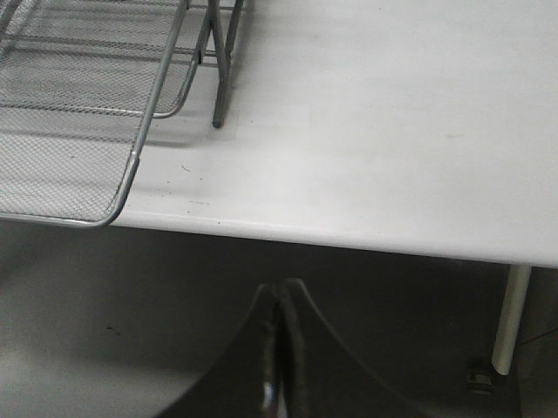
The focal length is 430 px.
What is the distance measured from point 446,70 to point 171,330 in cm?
85.8

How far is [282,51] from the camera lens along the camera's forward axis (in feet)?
1.657

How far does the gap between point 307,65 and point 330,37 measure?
2.07 inches

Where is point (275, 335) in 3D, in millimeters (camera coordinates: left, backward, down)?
(0, -86, 27)

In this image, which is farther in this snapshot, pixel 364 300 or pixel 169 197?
pixel 364 300

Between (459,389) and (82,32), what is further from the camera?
(459,389)

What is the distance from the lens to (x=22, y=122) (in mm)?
468

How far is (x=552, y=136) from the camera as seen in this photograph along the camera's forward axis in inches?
17.09

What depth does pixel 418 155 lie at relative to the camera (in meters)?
0.428

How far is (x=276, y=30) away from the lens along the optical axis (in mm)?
522

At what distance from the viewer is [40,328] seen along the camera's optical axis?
1078mm

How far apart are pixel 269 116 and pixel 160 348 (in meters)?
0.778

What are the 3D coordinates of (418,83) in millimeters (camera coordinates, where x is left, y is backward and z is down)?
(-156, -474, -127)

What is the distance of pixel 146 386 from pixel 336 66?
860 millimetres

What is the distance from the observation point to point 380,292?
1028 millimetres

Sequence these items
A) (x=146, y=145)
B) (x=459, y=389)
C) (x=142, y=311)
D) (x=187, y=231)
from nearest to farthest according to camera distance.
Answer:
(x=187, y=231), (x=146, y=145), (x=459, y=389), (x=142, y=311)

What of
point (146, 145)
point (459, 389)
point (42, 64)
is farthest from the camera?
point (459, 389)

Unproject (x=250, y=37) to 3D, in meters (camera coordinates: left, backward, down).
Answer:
(0.031, -0.518, -0.193)

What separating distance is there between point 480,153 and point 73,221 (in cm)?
37.0

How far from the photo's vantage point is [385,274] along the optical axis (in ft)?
3.411

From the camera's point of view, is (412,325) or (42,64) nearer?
(42,64)

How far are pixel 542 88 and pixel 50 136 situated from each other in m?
0.527

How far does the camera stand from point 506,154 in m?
0.425
